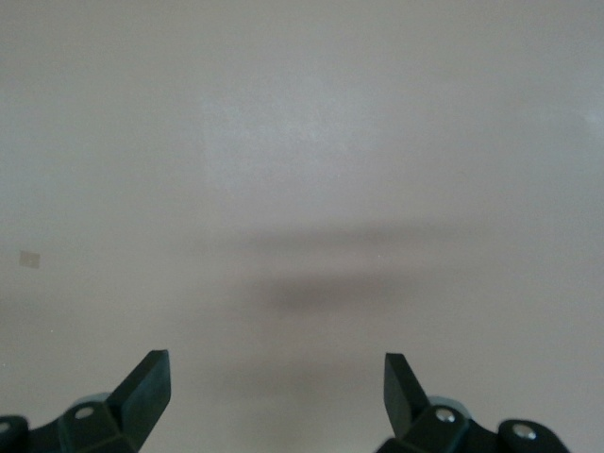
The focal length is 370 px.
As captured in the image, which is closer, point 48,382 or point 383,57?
point 383,57

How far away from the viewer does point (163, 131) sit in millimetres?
519

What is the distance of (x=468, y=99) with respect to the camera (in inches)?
19.99

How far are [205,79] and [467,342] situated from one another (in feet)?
1.80

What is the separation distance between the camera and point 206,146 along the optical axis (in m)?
0.52

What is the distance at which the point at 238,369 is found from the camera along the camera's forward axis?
22.36 inches

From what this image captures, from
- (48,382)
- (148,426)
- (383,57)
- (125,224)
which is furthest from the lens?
(48,382)

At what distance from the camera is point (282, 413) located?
578mm

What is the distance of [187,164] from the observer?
0.53 metres

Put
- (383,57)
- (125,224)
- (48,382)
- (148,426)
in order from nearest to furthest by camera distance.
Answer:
(148,426)
(383,57)
(125,224)
(48,382)

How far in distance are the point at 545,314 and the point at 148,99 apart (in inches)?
26.22

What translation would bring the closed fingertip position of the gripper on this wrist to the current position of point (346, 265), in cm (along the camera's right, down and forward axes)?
(7.4, -0.4, 37.9)

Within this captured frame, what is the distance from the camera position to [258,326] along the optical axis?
0.56 metres

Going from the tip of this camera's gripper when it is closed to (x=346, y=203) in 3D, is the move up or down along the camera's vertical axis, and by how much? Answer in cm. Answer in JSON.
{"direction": "up", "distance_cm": 9.5}

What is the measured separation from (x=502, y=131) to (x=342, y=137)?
8.95 inches

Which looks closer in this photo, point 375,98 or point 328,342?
point 375,98

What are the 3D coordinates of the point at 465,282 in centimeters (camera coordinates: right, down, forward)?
(24.2, 8.2, 54.5)

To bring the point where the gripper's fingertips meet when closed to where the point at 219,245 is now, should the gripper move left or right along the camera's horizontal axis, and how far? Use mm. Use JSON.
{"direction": "left", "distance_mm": 115}

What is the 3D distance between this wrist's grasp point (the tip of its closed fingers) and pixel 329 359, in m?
0.43

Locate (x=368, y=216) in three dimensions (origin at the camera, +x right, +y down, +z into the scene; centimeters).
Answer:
(9.3, -1.7, 53.3)

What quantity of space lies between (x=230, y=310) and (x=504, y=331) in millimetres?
419

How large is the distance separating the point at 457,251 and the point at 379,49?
308 millimetres

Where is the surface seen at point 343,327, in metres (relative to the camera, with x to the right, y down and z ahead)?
(0.060, 0.152, 0.556)

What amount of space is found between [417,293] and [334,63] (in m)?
0.35

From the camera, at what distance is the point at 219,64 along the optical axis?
505 mm

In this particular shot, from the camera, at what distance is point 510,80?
0.50 meters
